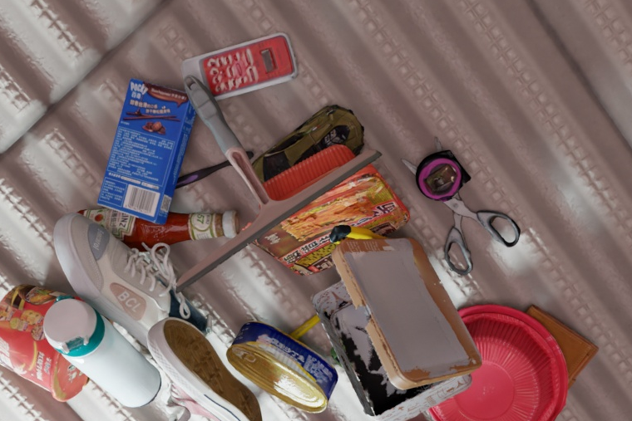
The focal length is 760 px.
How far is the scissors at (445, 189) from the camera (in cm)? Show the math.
Opposite edges: (435, 137), (508, 246)
Physical size across the view ≈ 16.1 cm
Apparent size = √((508 - 435)² + (246 - 137)²) = 131 px
Distance from the camera = focal length · physical size / apparent size = 760 · 16.1 / 131 = 93.4 cm
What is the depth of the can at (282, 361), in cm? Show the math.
Opposite edges: (235, 337), (330, 395)
Physical size across the view ≈ 14.5 cm
Apparent size = √((330 - 235)² + (395 - 337)²) = 111 px
Distance from the camera = focal length · physical size / apparent size = 760 · 14.5 / 111 = 99.3 cm
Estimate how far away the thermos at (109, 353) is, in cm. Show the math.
Opposite edges: (50, 306), (154, 399)
Physical size across the view ≈ 17.1 cm
Apparent size = √((154 - 50)² + (399 - 306)²) = 140 px
Distance from the camera = focal length · physical size / apparent size = 760 · 17.1 / 140 = 92.8 cm
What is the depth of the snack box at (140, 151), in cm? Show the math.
Opposite edges: (165, 87), (131, 214)
Physical size across the view ≈ 15.8 cm
Apparent size = √((165 - 131)² + (214 - 87)²) = 131 px
Distance from the camera = focal length · physical size / apparent size = 760 · 15.8 / 131 = 91.7 cm
